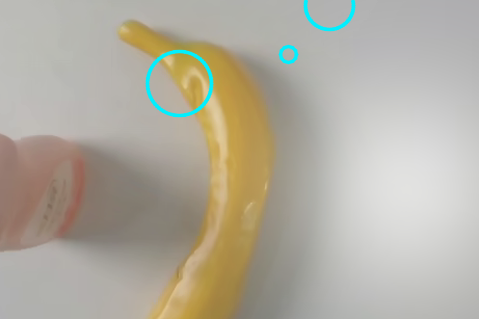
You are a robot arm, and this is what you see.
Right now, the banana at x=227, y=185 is 18.9 centimetres from the gripper tips.
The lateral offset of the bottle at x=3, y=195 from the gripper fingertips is 8.4 centimetres to the left.
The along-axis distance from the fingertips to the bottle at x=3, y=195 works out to 12.6 centimetres.
